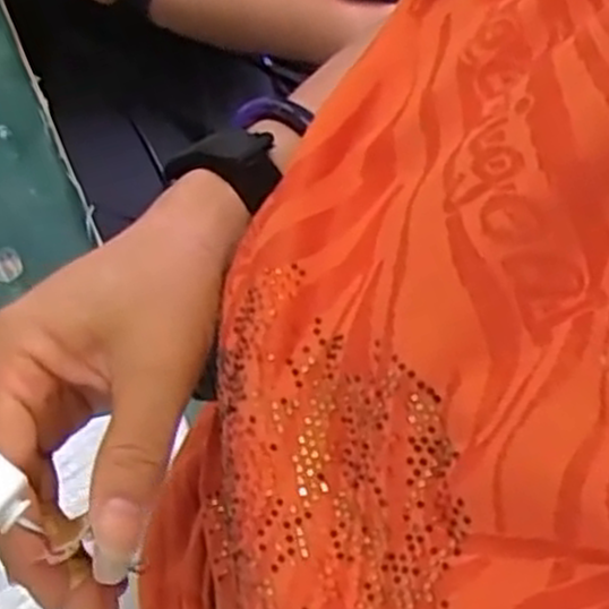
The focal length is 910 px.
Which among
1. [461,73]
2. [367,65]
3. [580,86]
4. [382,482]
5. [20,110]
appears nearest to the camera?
[580,86]

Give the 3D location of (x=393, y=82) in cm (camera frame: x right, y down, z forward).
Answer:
(2.5, -6.4, 26.5)

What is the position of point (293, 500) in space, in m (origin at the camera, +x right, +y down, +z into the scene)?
(-0.003, 0.049, 0.230)

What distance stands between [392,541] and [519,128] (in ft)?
0.324

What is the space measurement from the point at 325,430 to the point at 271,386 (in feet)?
0.059

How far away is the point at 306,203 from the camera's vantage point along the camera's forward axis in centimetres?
25.1

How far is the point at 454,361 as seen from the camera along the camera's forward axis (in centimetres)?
21.0

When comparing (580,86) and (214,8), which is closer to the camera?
(580,86)

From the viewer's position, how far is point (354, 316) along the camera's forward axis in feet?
0.767

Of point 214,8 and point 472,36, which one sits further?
point 214,8

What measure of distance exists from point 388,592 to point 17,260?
0.425 meters

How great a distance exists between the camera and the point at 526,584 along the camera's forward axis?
18.9 centimetres

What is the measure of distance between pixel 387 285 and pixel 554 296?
0.040 metres

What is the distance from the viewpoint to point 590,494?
17.4cm

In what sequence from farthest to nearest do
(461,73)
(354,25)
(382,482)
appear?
(354,25), (461,73), (382,482)

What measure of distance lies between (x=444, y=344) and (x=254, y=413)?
2.15 inches

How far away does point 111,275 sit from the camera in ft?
0.925

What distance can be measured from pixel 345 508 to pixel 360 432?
0.019 metres

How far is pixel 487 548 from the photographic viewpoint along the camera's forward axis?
7.82 inches

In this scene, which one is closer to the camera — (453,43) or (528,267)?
(528,267)

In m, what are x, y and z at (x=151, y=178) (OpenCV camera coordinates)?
(-0.139, -0.115, 0.809)

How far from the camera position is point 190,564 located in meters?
0.364

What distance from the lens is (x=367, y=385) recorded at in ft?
0.736
